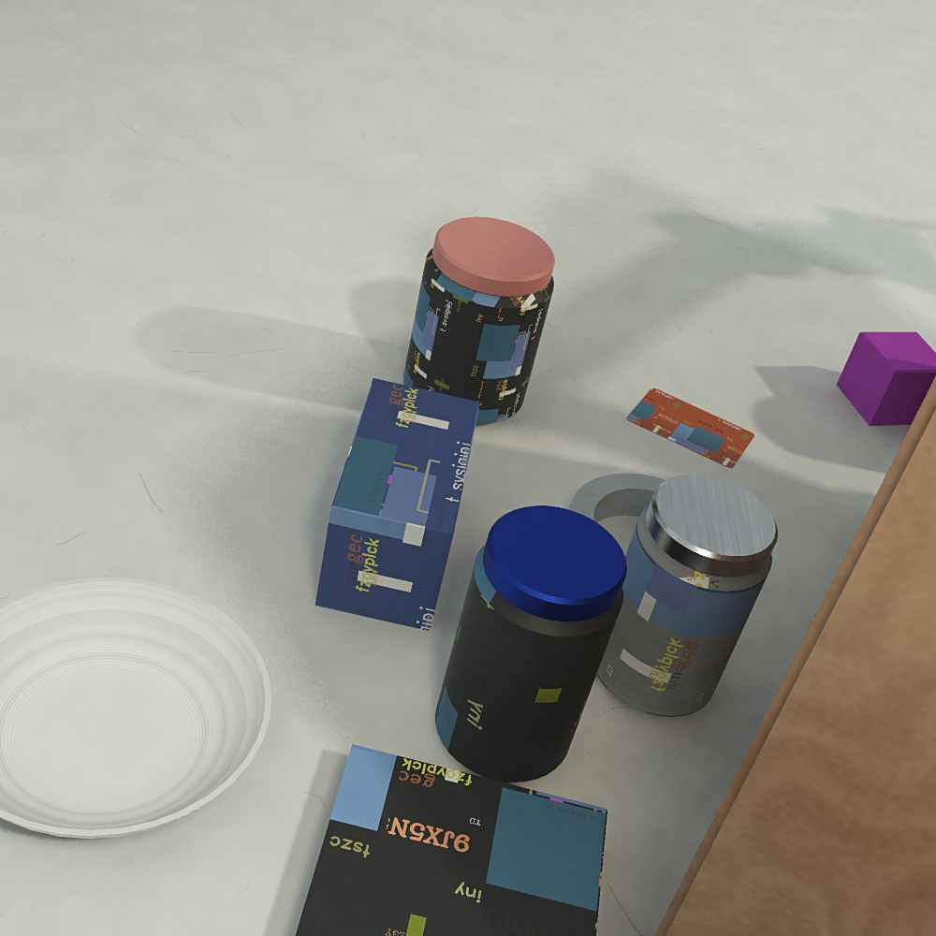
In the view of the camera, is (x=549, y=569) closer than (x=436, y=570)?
Yes

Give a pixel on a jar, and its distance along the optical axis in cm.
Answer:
[687,593], 67.9 cm

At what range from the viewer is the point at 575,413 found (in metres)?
0.960

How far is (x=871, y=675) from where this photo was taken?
374 mm

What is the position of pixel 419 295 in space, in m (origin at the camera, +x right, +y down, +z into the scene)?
(-0.033, -0.118, 0.896)

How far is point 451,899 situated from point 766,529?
25.1 centimetres

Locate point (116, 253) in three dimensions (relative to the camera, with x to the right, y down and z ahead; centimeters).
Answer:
(-27.1, -16.6, 101.0)

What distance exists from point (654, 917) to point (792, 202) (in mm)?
865

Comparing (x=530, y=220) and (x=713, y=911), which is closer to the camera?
(x=713, y=911)

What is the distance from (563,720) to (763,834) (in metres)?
0.239

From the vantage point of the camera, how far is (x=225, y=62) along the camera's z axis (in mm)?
1320

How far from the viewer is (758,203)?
1299 mm

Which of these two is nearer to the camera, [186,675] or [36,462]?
[186,675]

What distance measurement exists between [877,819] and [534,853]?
9.87 inches

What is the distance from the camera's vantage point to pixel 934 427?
1.075 feet

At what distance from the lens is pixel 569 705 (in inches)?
25.68

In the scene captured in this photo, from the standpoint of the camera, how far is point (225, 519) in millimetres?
802

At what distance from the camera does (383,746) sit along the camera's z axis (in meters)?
0.690
